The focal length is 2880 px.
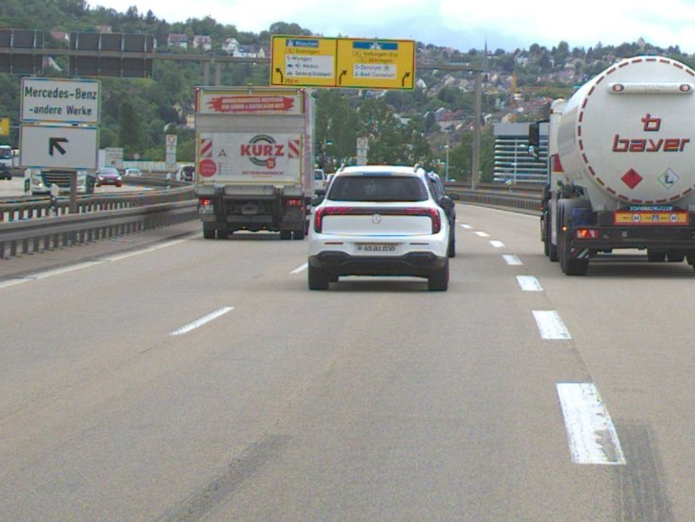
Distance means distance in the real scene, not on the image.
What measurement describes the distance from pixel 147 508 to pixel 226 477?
147cm

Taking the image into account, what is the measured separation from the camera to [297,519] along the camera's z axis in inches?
514

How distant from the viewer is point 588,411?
1902 centimetres

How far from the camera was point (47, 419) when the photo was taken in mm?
17978

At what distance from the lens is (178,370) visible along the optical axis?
892 inches

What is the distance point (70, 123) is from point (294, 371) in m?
36.7

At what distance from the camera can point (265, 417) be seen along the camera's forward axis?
18301 mm

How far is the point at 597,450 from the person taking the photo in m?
16.3

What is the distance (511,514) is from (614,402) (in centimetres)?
662

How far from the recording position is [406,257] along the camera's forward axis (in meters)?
36.9

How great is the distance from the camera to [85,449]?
16.2 metres

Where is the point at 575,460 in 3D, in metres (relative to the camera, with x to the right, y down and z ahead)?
(1.25, 1.09, 15.78)

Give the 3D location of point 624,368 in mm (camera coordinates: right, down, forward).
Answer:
(2230, 862, 23123)

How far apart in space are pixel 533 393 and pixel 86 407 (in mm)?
3278

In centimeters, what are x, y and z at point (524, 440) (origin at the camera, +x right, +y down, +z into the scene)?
(103, 104, 1685)

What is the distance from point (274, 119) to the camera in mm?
65999
